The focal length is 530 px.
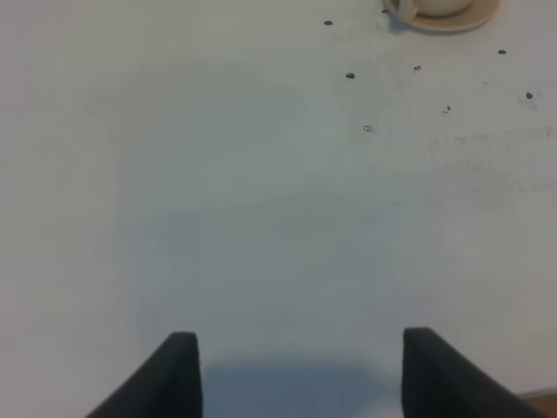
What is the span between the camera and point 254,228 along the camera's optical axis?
0.385 m

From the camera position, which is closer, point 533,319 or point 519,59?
point 533,319

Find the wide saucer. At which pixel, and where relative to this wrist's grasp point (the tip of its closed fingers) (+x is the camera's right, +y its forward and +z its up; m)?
[452, 19], offset (0.152, 0.367, 0.208)

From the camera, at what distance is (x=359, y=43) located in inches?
19.25

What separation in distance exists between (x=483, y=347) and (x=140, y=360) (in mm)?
216

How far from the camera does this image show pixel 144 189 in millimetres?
406

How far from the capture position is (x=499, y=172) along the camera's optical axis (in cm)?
40.7

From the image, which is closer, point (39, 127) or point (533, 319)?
point (533, 319)

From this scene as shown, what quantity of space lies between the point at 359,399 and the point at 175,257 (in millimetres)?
156

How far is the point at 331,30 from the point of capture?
1.640 feet

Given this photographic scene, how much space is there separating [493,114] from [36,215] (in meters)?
0.369

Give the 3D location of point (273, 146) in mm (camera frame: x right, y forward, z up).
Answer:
(-8, 426, 53)

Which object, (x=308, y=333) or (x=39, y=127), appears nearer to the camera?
(x=308, y=333)

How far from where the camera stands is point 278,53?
485 mm

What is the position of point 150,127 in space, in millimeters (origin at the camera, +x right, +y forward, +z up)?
(-110, 439, 71)

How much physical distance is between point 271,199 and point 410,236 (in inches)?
4.13

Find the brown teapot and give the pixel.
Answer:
[431,8]

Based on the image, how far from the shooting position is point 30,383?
328 millimetres

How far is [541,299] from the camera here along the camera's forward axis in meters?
0.352
